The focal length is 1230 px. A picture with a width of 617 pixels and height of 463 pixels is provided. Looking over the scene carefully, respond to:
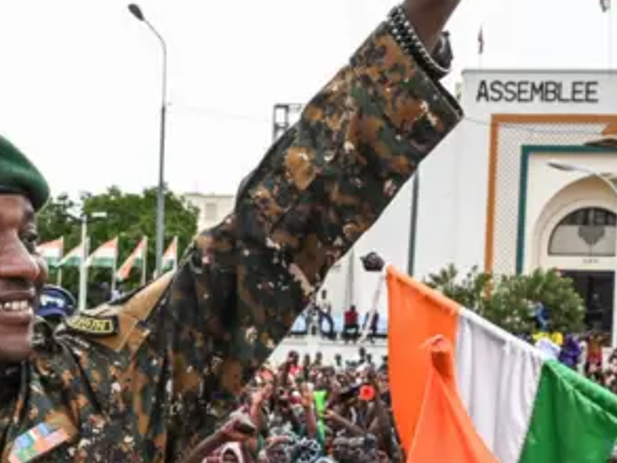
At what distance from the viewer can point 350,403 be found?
17911 mm

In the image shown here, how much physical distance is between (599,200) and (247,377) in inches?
1936

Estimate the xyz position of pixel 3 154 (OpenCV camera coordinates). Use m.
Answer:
(-0.43, -0.11, 1.73)

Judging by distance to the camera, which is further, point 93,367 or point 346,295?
point 346,295

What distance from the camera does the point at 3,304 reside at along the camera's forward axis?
5.53 ft

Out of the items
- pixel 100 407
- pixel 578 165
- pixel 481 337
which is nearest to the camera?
pixel 100 407

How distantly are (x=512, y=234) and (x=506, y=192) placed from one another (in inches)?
65.3

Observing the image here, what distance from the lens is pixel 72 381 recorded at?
1.73 metres

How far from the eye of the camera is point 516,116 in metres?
48.1

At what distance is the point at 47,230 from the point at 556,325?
35.1m

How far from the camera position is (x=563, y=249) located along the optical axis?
50080mm

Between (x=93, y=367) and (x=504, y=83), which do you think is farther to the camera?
(x=504, y=83)

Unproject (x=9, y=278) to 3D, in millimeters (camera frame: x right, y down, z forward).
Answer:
(-411, 65, 1687)

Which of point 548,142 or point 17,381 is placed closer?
point 17,381

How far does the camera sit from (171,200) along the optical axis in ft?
224

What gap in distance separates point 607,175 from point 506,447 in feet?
144

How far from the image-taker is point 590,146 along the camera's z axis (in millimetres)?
47379

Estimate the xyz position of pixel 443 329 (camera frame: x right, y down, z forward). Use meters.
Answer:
(0.50, 0.36, 4.59)

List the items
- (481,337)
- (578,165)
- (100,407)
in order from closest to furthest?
(100,407), (481,337), (578,165)

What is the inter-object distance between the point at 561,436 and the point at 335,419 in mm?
9230

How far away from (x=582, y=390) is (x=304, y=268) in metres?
2.92

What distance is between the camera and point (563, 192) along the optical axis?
49.0 meters

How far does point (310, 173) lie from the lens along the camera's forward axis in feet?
5.30
